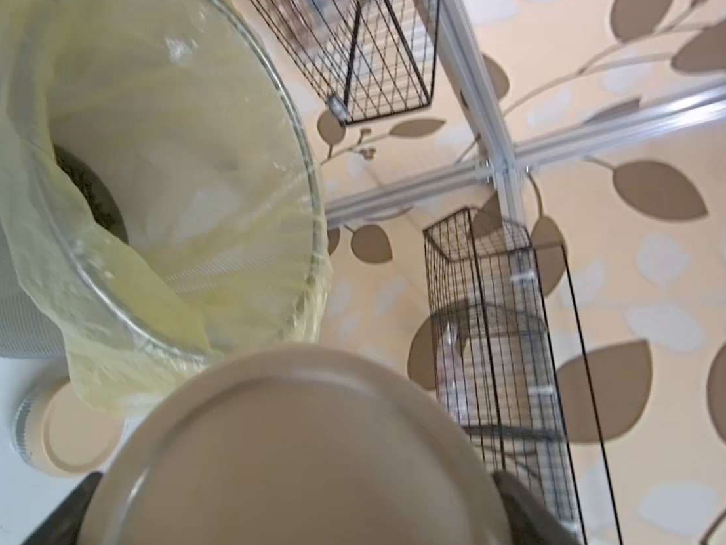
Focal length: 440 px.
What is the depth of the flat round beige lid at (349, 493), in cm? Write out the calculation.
Actual size ≈ 7.1 cm
Endpoints: (96, 493), (498, 493)
Size in pixels = 498 − 96 = 402 px
Depth = focal length × actual size / size in pixels = 440 × 7.1 / 402 = 7.8 cm
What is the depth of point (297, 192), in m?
0.41
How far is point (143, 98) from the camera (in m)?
0.41
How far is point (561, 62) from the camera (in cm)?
54.2
